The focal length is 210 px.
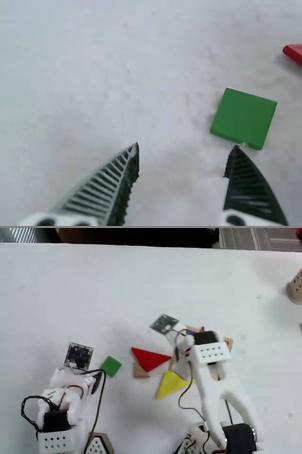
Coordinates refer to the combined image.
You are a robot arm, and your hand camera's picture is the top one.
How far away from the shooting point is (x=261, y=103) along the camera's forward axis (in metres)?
0.15

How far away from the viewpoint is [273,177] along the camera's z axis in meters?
0.14

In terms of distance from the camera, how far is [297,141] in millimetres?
143

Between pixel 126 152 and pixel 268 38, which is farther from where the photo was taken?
pixel 268 38

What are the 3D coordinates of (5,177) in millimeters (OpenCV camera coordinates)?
(-134, 59, 197)

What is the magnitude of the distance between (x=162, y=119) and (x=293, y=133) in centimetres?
9.2

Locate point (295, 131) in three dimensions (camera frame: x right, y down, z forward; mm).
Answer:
(99, 12, 146)

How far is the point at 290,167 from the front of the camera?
0.14 meters

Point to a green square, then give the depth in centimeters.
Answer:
[244,118], 14.8 centimeters

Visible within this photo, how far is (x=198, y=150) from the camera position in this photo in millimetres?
158

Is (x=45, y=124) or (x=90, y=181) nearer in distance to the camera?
(x=90, y=181)

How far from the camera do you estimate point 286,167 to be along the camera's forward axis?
0.14 m

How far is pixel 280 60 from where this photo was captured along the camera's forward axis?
16.3 cm

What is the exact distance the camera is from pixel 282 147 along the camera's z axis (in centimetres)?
14.5

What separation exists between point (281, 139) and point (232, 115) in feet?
0.12

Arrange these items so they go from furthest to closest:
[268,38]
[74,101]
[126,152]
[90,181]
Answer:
[74,101] > [268,38] > [126,152] > [90,181]

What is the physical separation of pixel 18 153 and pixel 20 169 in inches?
0.60

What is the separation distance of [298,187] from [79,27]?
0.24m
